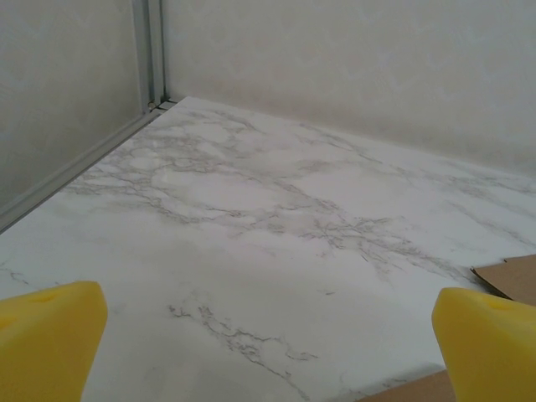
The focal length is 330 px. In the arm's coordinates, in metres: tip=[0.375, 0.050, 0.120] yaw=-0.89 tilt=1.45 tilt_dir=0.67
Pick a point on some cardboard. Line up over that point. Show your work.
Cardboard: pixel (512, 278)
Where the gripper would land: below the picture
Gap right in the picture ≈ 0.216 m
Gap up in the picture ≈ 0.122 m
Picture right, in the arm's axes = (cos(yaw), sin(yaw)) = (cos(-0.89), sin(-0.89)) = (0.629, -0.777)
Picture up, in the arm's axes = (-sin(yaw), cos(yaw)) = (0.777, 0.629)
Move = gap right · picture right + gap up · picture up = 0.216 · (0.629, -0.777) + 0.122 · (0.777, 0.629) = (0.231, -0.091) m
New position = tip + move = (0.375, 0.050) + (0.231, -0.091) = (0.606, -0.041) m
Length of the move = √(0.231² + (-0.091)²) = 0.248 m
Already lined up (within 0.02 m)? 0.248 ≥ 0.02, so no
